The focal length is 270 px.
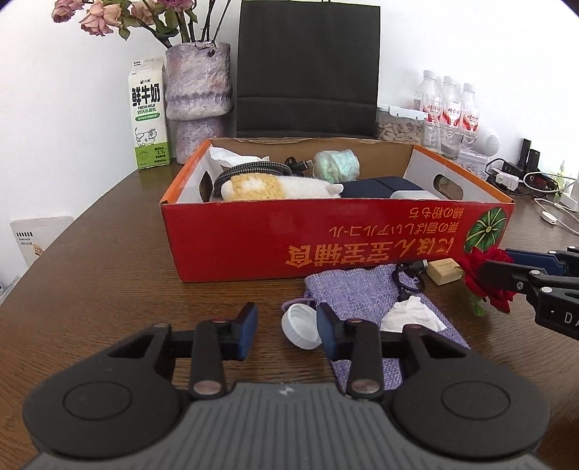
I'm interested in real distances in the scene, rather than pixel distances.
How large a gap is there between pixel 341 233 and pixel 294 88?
0.352 m

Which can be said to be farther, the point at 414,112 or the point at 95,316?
the point at 414,112

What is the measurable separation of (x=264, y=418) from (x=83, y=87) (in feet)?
2.609

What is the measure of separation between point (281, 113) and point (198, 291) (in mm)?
370

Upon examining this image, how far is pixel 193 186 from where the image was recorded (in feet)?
0.773

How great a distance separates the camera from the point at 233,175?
0.828 feet

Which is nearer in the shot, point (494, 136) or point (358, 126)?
point (358, 126)

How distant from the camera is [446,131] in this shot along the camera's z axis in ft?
1.417

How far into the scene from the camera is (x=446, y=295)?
0.199 metres

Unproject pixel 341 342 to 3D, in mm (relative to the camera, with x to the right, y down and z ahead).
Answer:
(19, 35, 89)

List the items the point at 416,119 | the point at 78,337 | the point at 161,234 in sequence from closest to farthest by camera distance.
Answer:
the point at 78,337
the point at 161,234
the point at 416,119

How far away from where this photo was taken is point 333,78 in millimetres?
412

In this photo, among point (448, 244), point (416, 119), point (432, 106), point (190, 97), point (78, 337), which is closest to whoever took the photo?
point (78, 337)

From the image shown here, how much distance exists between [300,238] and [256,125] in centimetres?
34.2

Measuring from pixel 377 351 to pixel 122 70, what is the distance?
2.363 ft

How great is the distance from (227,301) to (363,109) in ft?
1.369

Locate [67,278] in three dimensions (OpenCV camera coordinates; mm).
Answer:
(-222, 36, 204)

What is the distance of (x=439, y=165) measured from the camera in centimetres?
33.6

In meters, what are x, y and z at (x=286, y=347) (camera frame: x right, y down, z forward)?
(-0.001, 0.066, 0.162)

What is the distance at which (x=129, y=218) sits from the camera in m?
0.309

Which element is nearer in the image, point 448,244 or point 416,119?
point 448,244

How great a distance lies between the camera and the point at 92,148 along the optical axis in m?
0.552

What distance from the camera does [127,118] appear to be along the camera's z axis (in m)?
0.523
